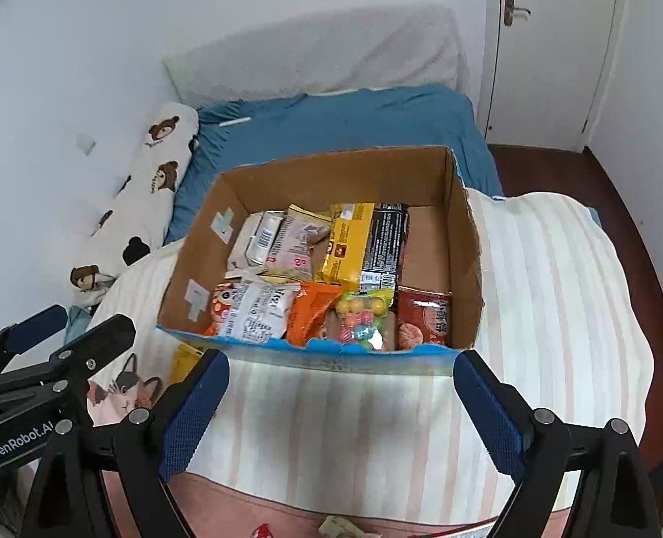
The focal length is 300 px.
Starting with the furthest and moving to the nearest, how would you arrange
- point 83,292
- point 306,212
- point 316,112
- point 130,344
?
point 316,112 > point 83,292 > point 306,212 > point 130,344

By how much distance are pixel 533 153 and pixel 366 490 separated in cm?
206.5

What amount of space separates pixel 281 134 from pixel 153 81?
0.830m

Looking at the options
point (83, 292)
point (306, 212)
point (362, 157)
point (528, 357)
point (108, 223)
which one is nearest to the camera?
point (528, 357)

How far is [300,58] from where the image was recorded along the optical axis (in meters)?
1.211

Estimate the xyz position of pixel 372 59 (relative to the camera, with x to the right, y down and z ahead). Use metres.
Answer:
(0.188, -1.014, 1.190)

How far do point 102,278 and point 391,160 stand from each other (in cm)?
95.2

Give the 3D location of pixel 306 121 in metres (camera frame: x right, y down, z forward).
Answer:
(-0.114, -0.650, 1.213)

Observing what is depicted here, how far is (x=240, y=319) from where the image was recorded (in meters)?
0.324

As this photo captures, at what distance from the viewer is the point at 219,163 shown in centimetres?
118.4

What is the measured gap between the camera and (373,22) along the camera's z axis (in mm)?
1028

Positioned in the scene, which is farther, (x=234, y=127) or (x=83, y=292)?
(x=234, y=127)

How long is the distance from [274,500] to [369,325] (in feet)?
0.788

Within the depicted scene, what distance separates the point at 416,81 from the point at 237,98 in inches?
37.32

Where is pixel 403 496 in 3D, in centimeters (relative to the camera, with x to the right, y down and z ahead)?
(7.3, 23.9, 24.3)

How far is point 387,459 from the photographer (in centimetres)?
26.6

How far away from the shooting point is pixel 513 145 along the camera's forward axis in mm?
1596

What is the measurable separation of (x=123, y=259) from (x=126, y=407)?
683 millimetres

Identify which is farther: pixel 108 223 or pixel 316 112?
pixel 316 112

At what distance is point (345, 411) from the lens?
0.302 m

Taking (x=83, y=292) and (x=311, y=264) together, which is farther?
(x=83, y=292)

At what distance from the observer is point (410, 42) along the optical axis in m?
1.091

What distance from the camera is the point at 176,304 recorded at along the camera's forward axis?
0.336 meters
